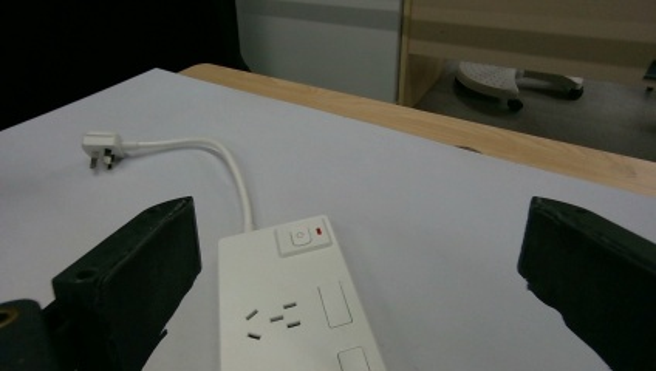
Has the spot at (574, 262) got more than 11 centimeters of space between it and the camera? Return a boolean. false
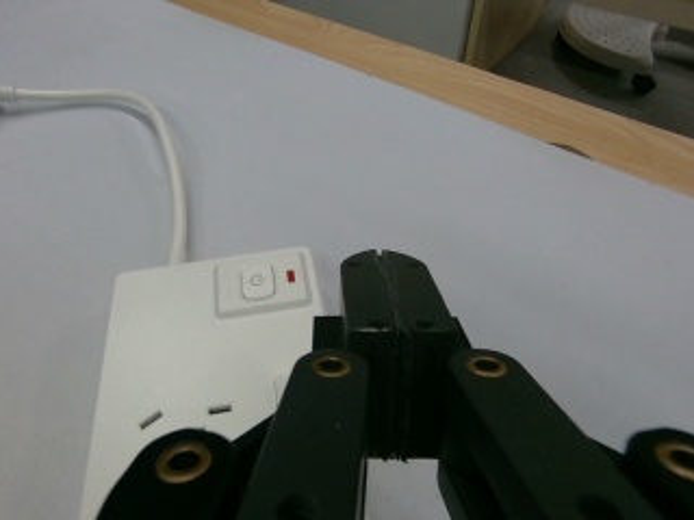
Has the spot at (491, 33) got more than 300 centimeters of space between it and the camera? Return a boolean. false
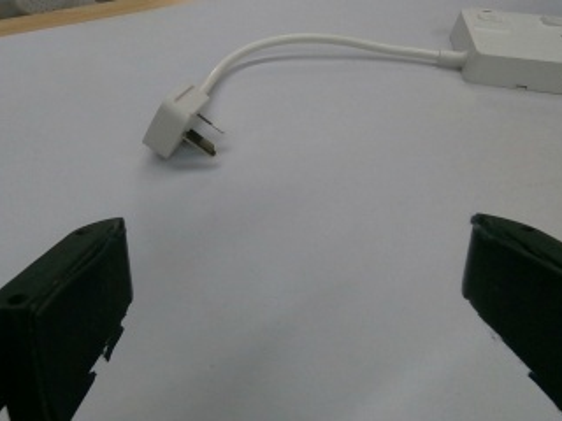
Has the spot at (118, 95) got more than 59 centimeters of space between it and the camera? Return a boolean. false
